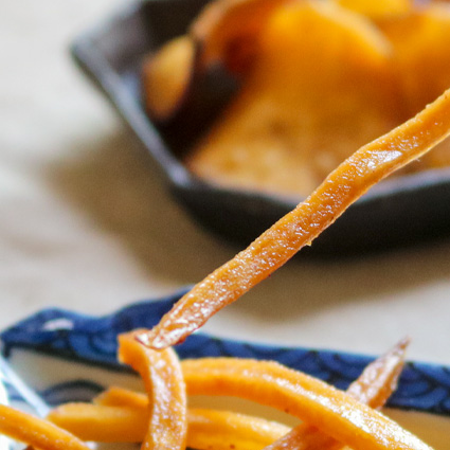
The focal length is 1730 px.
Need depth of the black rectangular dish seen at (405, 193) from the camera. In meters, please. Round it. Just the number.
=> 0.36
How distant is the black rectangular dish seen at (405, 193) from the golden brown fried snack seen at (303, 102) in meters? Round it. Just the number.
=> 0.04
